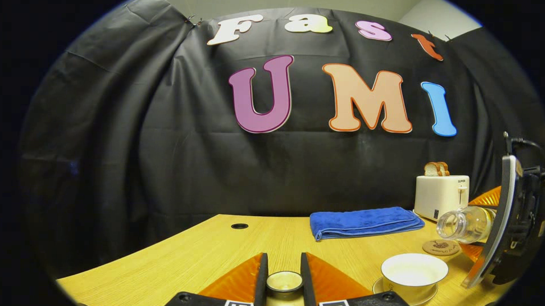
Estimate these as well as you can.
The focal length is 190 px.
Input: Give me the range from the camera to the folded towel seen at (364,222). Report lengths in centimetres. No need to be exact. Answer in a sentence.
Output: The range from the camera to the folded towel seen at (364,222) is 45 centimetres.
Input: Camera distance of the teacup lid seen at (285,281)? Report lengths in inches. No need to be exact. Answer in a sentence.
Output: Measured from the camera, the teacup lid seen at (285,281) is 4 inches away.
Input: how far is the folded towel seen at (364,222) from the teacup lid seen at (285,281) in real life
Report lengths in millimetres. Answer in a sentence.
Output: The direct distance between the teacup lid seen at (285,281) and the folded towel seen at (364,222) works out to 467 millimetres.
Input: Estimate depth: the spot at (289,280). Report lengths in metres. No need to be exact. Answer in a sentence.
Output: The camera is separated from the spot at (289,280) by 0.09 metres.
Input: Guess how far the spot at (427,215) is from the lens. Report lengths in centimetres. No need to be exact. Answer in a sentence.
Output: The spot at (427,215) is at a depth of 39 centimetres.
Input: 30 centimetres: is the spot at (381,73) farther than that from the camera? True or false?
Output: True
